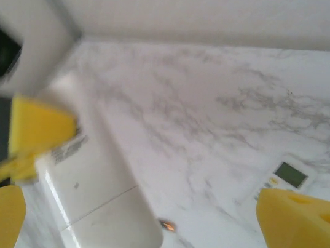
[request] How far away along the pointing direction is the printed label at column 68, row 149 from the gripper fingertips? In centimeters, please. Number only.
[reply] 5.7
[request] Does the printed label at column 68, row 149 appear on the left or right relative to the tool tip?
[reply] left
